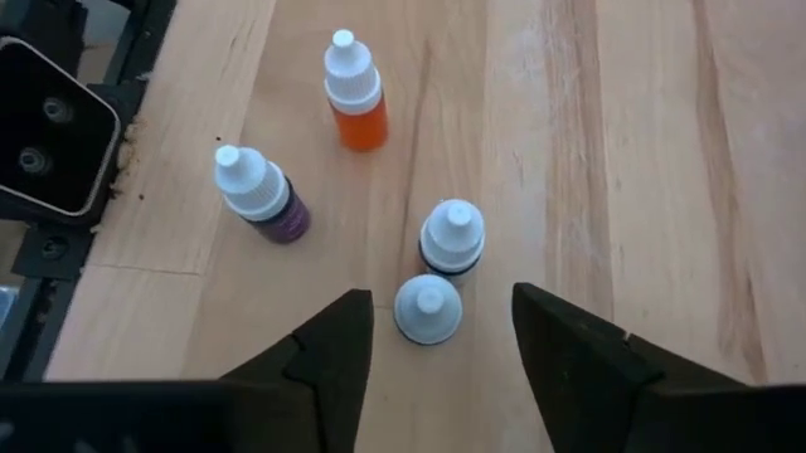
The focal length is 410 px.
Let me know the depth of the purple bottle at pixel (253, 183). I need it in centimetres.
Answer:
10.9
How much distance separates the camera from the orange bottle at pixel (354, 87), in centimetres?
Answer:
12.3
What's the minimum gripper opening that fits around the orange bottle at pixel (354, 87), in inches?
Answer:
0.7
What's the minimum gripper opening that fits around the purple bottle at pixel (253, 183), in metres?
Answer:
0.018
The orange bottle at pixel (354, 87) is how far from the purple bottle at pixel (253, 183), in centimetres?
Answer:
4.2
